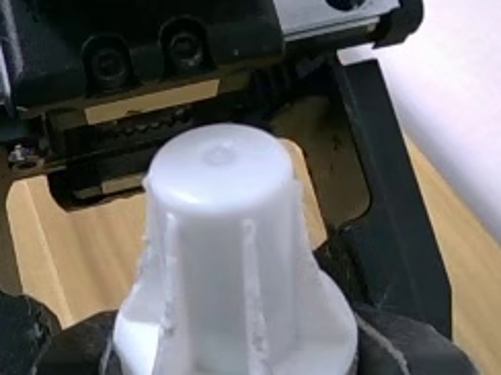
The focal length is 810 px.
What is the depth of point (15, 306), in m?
0.124
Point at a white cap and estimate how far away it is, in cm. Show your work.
Location: (235, 335)
Edges: (116, 327), (354, 327)
Size in the image = 354 - 116 = 238 px
True size ≈ 2.5 cm
Distance = focal length * true size / size in the image = 810 * 2.5 / 238 = 8.5 cm
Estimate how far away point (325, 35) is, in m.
0.123
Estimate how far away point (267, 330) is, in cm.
7.7
